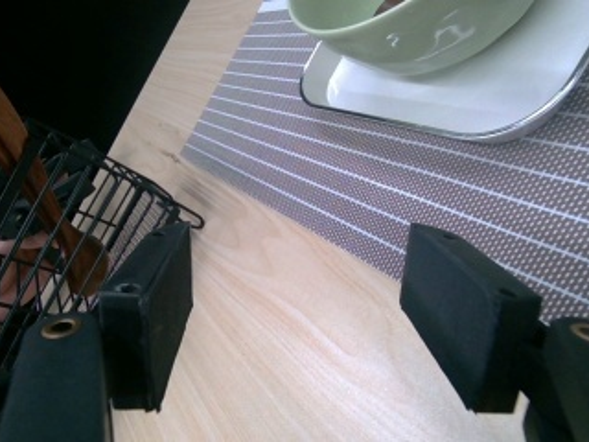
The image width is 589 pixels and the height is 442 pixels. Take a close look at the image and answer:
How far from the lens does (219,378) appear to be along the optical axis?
23.5 cm

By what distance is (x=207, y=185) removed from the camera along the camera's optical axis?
12.71 inches

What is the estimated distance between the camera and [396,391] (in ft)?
0.552

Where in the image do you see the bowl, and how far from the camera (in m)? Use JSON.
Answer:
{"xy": [411, 28], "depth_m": 0.155}

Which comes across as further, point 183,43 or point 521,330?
point 183,43

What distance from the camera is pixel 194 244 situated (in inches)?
12.06

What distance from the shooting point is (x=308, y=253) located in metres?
0.226

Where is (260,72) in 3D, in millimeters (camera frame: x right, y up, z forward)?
(-28, 122, 329)

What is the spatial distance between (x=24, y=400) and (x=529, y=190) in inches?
6.85

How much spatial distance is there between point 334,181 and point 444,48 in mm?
88

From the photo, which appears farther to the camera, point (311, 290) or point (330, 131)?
point (330, 131)

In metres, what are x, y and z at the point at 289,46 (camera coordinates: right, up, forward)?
(-0.004, 0.136, 0.313)

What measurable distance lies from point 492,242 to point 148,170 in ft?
1.141

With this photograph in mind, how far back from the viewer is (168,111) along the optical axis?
1.425ft

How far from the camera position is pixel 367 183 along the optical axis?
21.6 cm

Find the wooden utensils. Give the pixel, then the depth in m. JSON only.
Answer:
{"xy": [4, 124], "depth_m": 0.197}

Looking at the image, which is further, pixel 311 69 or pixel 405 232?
pixel 311 69

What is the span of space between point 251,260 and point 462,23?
16.7cm

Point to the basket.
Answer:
(8, 240)

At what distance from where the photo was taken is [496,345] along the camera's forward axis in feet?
0.238
